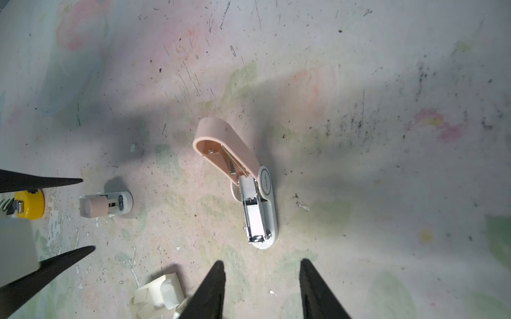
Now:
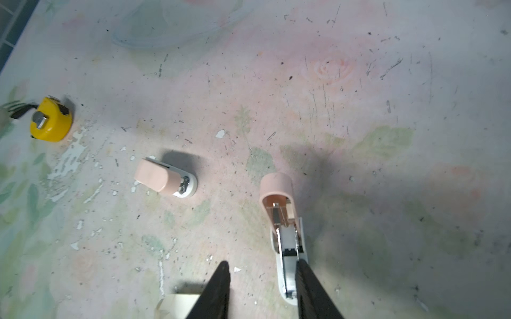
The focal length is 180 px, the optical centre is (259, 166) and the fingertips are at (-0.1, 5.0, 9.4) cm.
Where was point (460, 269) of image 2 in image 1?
[322, 163]
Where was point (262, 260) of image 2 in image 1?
[191, 231]
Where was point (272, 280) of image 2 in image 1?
[201, 243]
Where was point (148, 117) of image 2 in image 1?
[85, 162]
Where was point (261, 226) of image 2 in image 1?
[181, 206]
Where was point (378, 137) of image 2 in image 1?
[233, 83]
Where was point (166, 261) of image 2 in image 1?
[135, 267]
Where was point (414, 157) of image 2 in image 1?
[263, 85]
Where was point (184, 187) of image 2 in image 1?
[122, 204]
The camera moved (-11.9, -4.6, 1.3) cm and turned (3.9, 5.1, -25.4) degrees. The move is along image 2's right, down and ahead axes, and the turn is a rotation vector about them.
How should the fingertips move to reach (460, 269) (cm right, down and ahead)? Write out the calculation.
Same point in image 1: (322, 163)
Lens distortion: small
Without the rotation = (322, 163) rotated by (-3.9, -5.1, 25.4) degrees = (298, 198)
Parallax in x = 298 − 460 = -162 px
Pixels from centre = 298 − 259 = 39 px
Depth = (focal length × move right − pixels from centre × move ahead) / parallax = (180 × (-11.9) − 39 × 1.3) / (-162) = (-2142 − 50.7) / (-162) = -2192.7 / (-162) = 13.5 cm
Right of the camera ≈ 15.1 cm
Down from the camera ≈ 7.2 cm
From the fingertips = (right, down, depth) − fingertips = (15.1, 7.2, 13.5) − (-0.1, 5.0, 9.4) = (15.2, 2.2, 4.1) cm
Would the fingertips close on that exact spot? no
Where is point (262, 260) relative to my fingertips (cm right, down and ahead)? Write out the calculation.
Same point in image 1: (191, 231)
Lens distortion: small
Without the rotation = (191, 231) rotated by (-3.9, -5.1, 25.4) degrees = (145, 206)
Parallax in x = 145 − 262 = -117 px
Pixels from centre = 145 − 259 = -114 px
Depth = (focal length × move right − pixels from centre × move ahead) / parallax = (180 × (-11.9) − (-114) × 1.3) / (-117) = (-2142 − (-148.2)) / (-117) = -1993.8 / (-117) = 17.0 cm
Right of the camera ≈ 0.3 cm
Down from the camera ≈ 8.3 cm
From the fingertips = (right, down, depth) − fingertips = (0.3, 8.3, 17.0) − (-0.1, 5.0, 9.4) = (0.4, 3.3, 7.6) cm
Would the fingertips close on that exact spot? no
